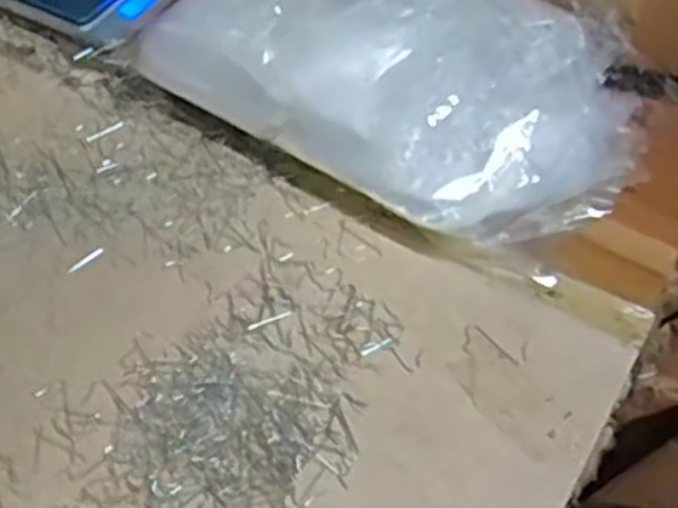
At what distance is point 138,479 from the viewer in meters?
0.414

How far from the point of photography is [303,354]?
468mm

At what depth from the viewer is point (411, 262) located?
0.515m

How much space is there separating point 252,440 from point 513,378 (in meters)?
0.142

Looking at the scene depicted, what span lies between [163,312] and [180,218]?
70 millimetres

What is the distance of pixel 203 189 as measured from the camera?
1.771 ft

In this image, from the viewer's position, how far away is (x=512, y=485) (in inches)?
16.89

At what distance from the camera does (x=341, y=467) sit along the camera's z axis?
42.7cm

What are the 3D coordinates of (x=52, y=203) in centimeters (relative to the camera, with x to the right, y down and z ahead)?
(-17.3, -3.0, 52.4)

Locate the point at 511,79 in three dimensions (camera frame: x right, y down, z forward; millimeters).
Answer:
(101, -102, 539)

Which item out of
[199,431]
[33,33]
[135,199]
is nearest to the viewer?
[199,431]

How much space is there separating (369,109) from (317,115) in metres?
0.032

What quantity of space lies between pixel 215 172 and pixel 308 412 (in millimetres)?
179

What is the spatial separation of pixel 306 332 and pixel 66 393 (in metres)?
0.130

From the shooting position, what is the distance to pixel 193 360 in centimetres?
45.9

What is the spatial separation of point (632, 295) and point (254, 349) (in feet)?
0.710

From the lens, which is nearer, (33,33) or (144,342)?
(144,342)

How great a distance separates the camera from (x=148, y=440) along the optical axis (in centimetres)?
42.8

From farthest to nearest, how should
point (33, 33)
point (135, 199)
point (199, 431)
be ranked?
1. point (33, 33)
2. point (135, 199)
3. point (199, 431)

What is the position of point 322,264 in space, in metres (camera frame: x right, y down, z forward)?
(-0.011, 0.007, 0.510)

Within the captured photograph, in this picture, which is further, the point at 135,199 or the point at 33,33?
the point at 33,33

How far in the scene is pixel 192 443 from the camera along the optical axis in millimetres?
428
